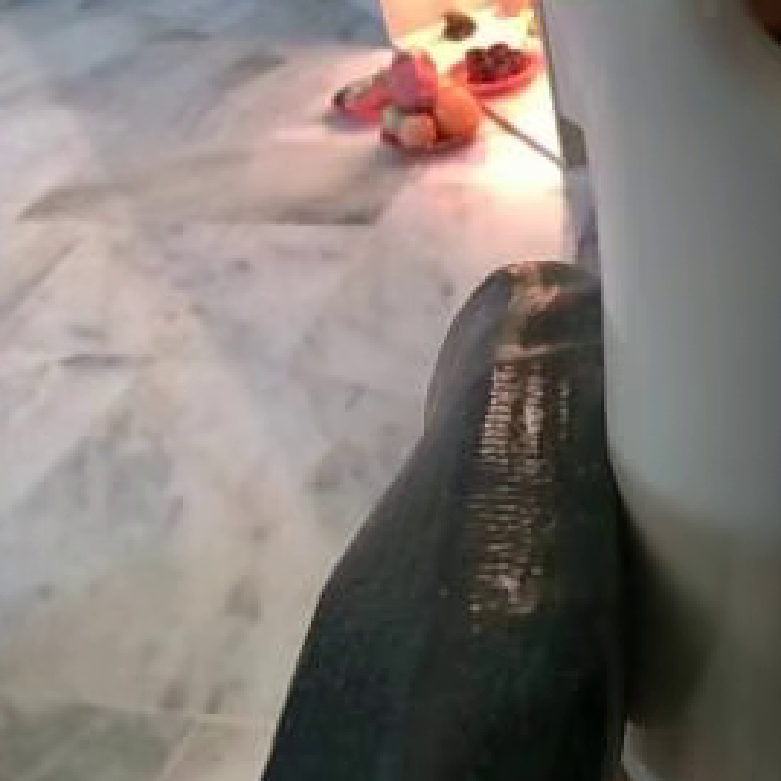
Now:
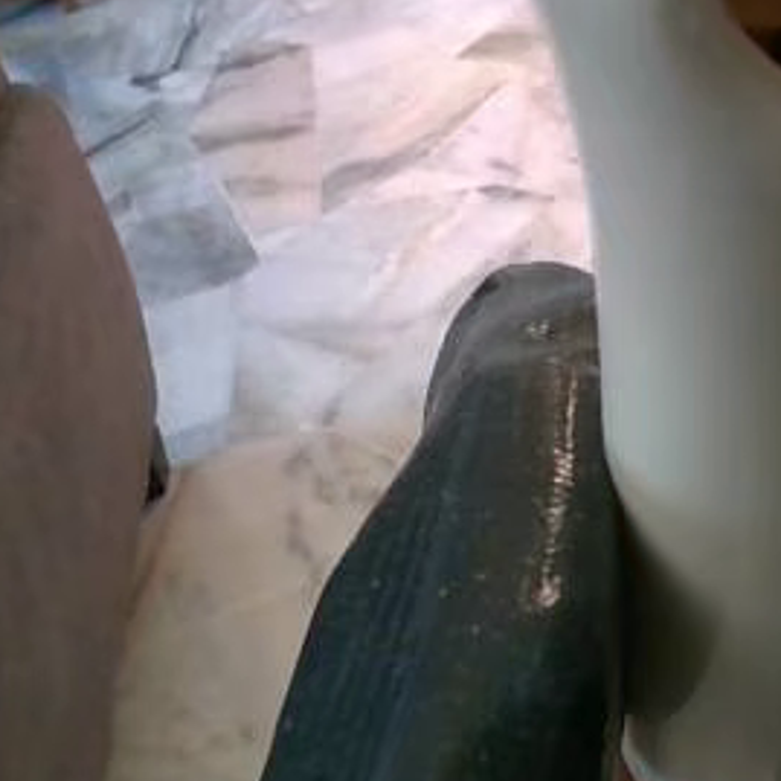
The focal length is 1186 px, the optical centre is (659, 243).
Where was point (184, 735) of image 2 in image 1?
out of view
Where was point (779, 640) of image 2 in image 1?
on the gripper
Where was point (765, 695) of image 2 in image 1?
on the gripper
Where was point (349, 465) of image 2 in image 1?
out of view
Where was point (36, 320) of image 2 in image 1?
out of view
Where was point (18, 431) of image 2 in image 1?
out of view
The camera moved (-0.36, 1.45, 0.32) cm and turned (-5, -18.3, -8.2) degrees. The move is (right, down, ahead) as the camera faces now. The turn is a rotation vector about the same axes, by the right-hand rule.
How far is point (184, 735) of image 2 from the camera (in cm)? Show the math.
Match in image 1: out of view, so can't triangulate
Depth ≈ 98.1 cm
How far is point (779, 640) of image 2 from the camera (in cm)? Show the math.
Match in image 1: it moves with the camera, so can't triangulate
Depth ≈ 6.9 cm
